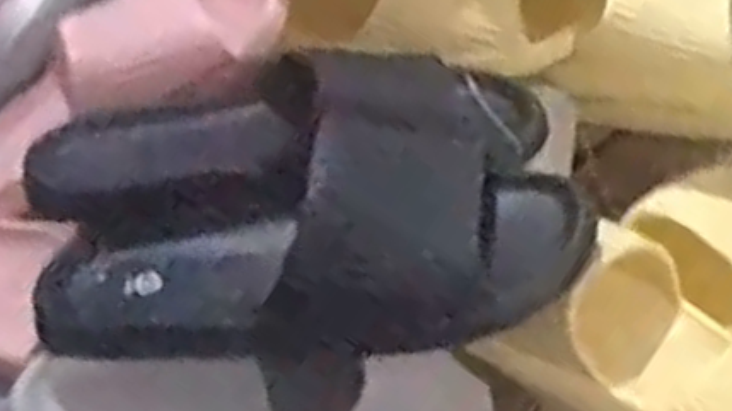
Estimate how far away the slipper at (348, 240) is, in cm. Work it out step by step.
Opposite edges: (48, 265), (590, 254)
Real size across the line of sight: about 25.7 cm
Size in pixels = sqrt((590 - 48)^2 + (265 - 254)^2) = 542 px
Focal length: about 1250 px
Distance from the camera = focal length * real size / size in pixels = 1250 * 25.7 / 542 = 59.3 cm
